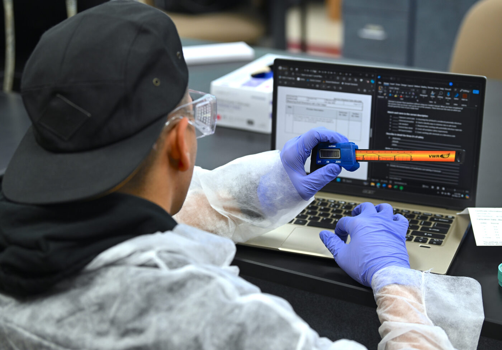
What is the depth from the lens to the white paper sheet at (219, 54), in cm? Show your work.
Opposite edges: (184, 56), (254, 50)
Actual size across the view ≈ 26.0 cm
Size in pixels = √((254 − 184)² + (56 − 50)²) = 70 px
Focal length ≈ 520 px
Depth = focal length × actual size / size in pixels = 520 × 26.0 / 70 = 193.1 cm
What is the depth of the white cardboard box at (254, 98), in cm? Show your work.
Opposite edges: (217, 124), (289, 57)
Actual size across the view ≈ 27.1 cm
Size in pixels = √((289 − 217)² + (124 − 57)²) = 98 px
Depth = focal length × actual size / size in pixels = 520 × 27.1 / 98 = 143.8 cm
